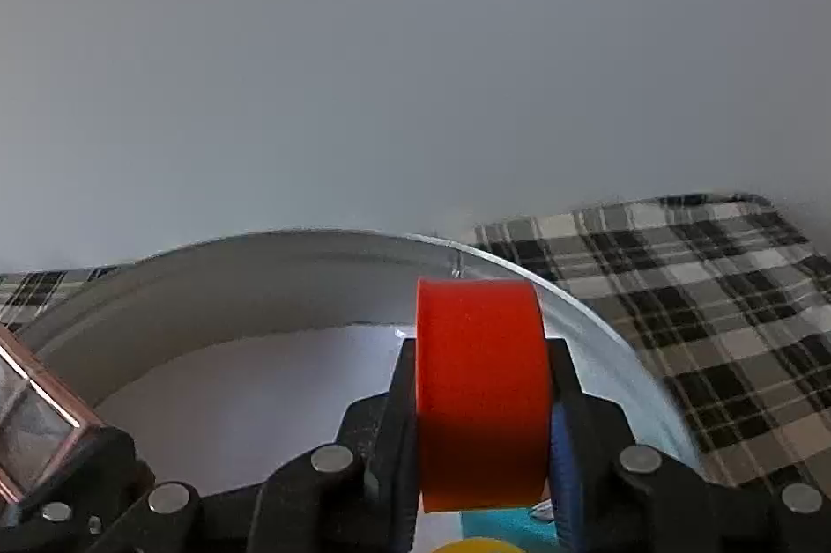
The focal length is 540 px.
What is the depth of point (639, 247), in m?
0.35
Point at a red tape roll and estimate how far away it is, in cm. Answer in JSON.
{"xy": [480, 346], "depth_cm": 10.0}
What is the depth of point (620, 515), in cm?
7.1
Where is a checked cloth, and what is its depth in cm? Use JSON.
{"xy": [789, 373], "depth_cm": 23.9}
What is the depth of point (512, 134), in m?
0.34
